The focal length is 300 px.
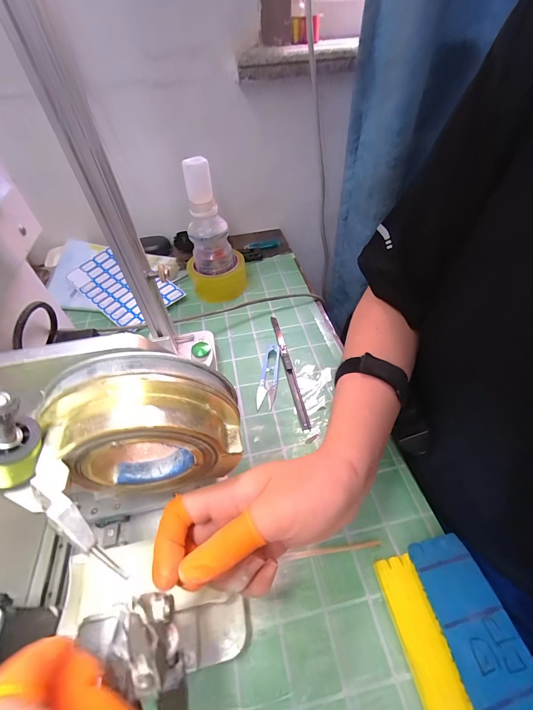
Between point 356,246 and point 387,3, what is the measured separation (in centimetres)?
33.9

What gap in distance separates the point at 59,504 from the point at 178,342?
29.3cm

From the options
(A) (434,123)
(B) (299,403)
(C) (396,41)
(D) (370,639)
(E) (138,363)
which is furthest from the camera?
(A) (434,123)

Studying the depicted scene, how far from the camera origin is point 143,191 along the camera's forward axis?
1.958 ft

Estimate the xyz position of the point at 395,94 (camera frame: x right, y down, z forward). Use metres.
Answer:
(0.193, -0.390, 0.444)

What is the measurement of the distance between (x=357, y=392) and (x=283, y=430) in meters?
0.12

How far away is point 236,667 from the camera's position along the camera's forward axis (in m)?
0.23

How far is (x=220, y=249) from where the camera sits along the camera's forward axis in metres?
0.46

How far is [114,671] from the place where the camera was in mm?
135

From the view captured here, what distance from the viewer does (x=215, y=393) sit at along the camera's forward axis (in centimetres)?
17.8

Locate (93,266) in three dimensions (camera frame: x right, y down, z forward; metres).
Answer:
(-0.319, -0.164, 0.548)

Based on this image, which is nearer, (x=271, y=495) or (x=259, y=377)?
(x=271, y=495)

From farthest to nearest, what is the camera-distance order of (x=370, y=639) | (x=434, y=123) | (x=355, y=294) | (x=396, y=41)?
(x=355, y=294), (x=434, y=123), (x=396, y=41), (x=370, y=639)

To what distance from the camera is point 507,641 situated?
214mm

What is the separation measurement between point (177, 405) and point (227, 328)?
309 millimetres

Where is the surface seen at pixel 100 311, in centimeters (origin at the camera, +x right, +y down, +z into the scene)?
(-28.1, -7.3, 50.4)

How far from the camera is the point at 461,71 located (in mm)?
493

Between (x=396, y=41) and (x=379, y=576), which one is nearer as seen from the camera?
(x=379, y=576)

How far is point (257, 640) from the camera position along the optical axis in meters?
0.23

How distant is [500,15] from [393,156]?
0.24m

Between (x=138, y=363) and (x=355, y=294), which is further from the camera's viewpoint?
(x=355, y=294)

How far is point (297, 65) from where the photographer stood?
0.44 meters

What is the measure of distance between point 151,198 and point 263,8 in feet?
1.15
